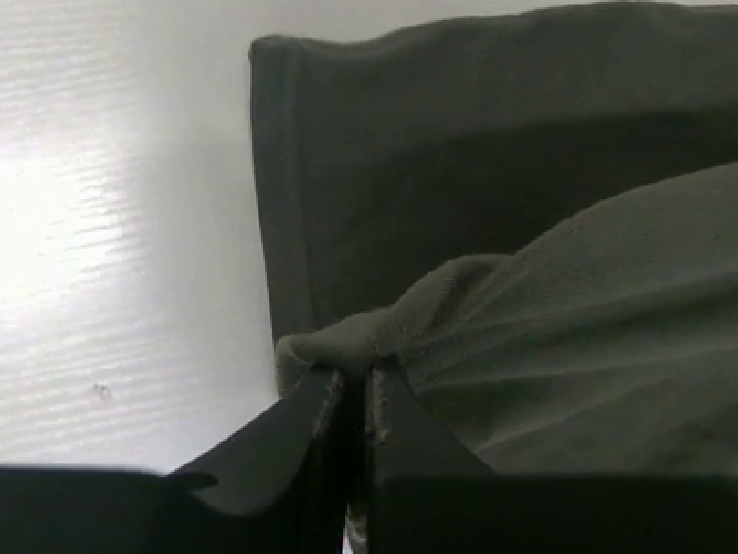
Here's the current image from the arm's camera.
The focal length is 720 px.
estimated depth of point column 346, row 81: 11 inches.
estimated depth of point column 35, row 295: 11 inches.
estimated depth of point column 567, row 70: 11 inches.
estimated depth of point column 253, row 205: 11 inches.
